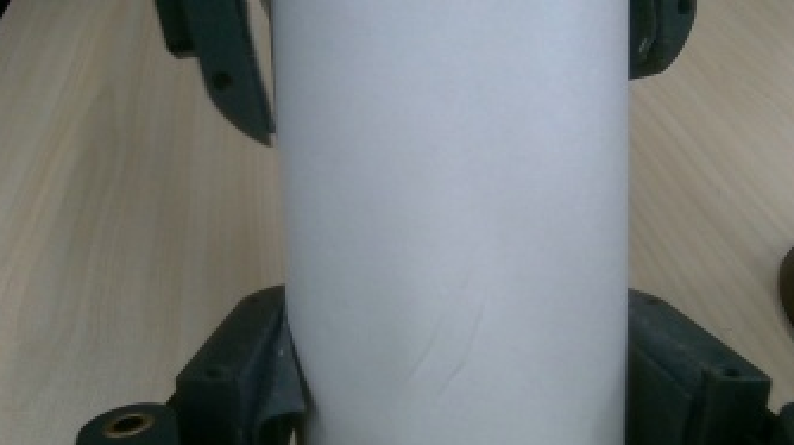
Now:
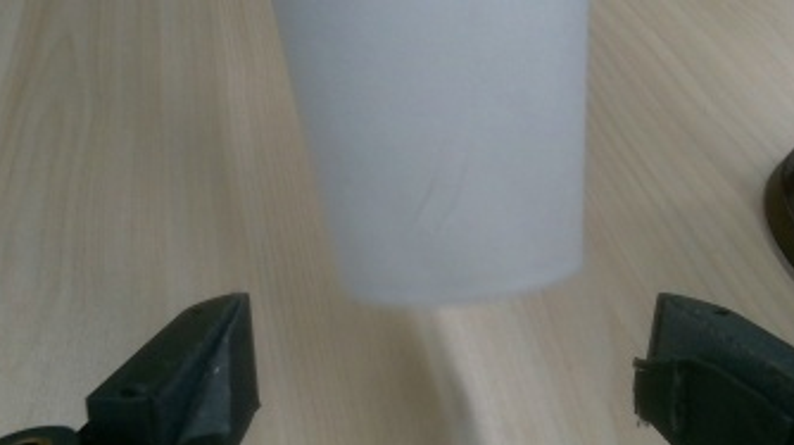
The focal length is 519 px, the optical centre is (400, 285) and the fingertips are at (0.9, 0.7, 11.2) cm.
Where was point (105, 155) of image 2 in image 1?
[132, 202]
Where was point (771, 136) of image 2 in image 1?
[785, 218]
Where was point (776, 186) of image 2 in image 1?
[790, 269]
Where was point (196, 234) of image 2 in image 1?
[212, 284]
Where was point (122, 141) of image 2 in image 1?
[150, 190]
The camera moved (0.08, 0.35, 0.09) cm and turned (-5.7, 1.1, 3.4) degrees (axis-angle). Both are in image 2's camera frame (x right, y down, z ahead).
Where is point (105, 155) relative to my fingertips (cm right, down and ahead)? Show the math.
In image 1: (132, 202)
Lens distortion: small
With the camera's turn undone = (132, 202) rotated by (5.7, -1.1, -3.4) degrees = (108, 164)
Parallax in y = 164 - 155 = 9 px, too small to triangulate
Depth ≈ 20.7 cm
Right of the camera = (x - centre x) · depth / focal length = (105 - 400) · 20.7 / 519 = -11.8 cm
Down from the camera = (y - centre y) · depth / focal length = (155 - 285) · 20.7 / 519 = -5.2 cm
From the fingertips = (right, down, depth) - fingertips = (-11.8, -5.2, 20.7) - (0.9, 0.7, 11.2) = (-12.7, -5.9, 9.5) cm
Between the fingers? no
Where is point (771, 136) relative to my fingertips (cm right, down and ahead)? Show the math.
In image 1: (785, 218)
Lens distortion: small
With the camera's turn undone = (785, 218) rotated by (5.7, -1.1, -3.4) degrees = (771, 143)
Parallax in y = 143 - 136 = 7 px, too small to triangulate
Depth ≈ 24.0 cm
Right of the camera ≈ 17.3 cm
Down from the camera ≈ -7.0 cm
From the fingertips = (right, down, depth) - fingertips = (17.3, -7.0, 24.0) - (0.9, 0.7, 11.2) = (16.4, -7.7, 12.8) cm
Between the fingers? no
